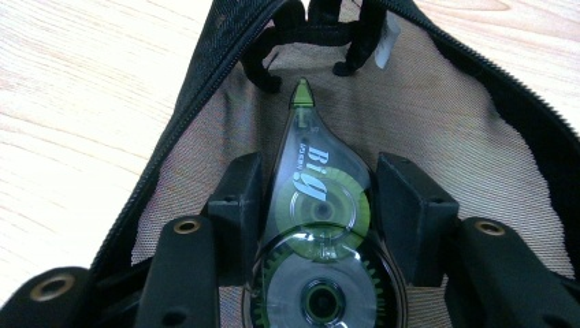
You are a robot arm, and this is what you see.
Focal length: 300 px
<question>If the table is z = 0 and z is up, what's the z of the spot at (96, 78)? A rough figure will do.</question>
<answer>0 cm</answer>
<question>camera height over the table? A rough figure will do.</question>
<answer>14 cm</answer>
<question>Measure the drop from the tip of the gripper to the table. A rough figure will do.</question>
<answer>3 cm</answer>
